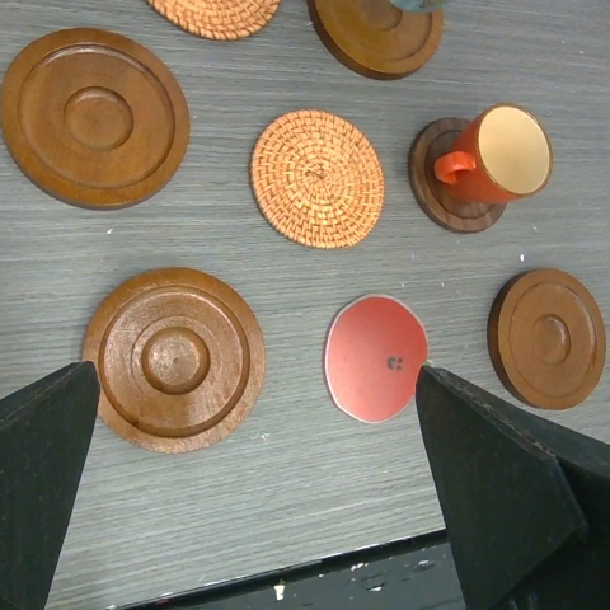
Input: To bring the plain wooden coaster at (544, 329) to the dark brown round wooden coaster at (95, 117), should the robot move it toward the left or the right side of the image?
Output: left
Input: Does the woven straw coaster at (315, 165) appear to the left of the jaws?
Output: no
Input: Should the woven straw coaster at (315, 165) go down or up in the frame in order to reach the plain wooden coaster at (544, 329)?
Output: down
Input: The plain wooden coaster at (544, 329) remains still. In the picture, must the dark brown round wooden coaster at (95, 117) travel down or up to get to it?
Output: down
